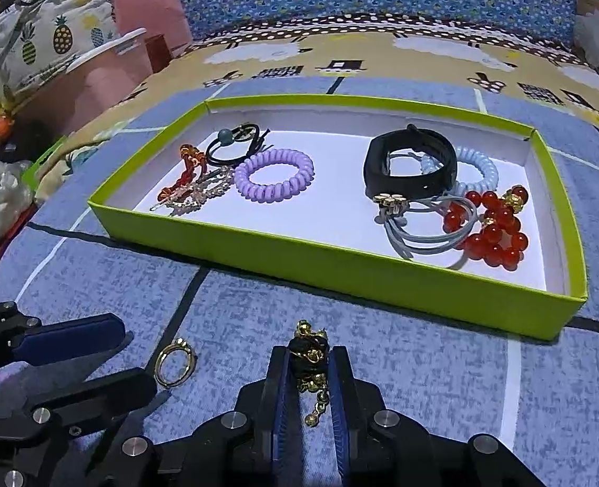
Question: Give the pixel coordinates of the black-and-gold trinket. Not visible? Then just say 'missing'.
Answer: (x=309, y=349)

